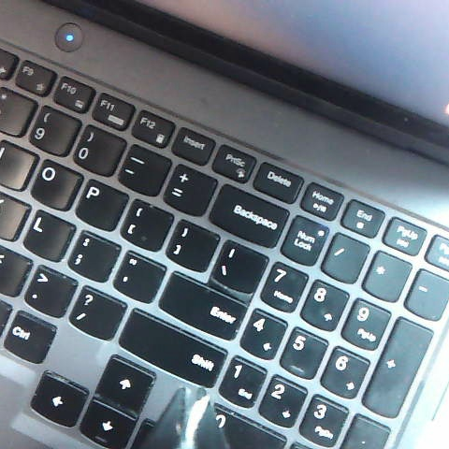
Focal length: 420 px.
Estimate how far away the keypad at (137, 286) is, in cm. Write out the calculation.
True span ≈ 12.2 cm
Endpoints: (76, 430), (204, 130)
Span in pixels = √((204 − 76)² + (430 − 130)²) = 326 px
Distance = focal length × true span ÷ span in pixels = 420 × 12.2 ÷ 326 = 15.7 cm
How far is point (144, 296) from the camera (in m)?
0.160
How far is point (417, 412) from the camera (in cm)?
15.1
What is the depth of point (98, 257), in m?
0.162
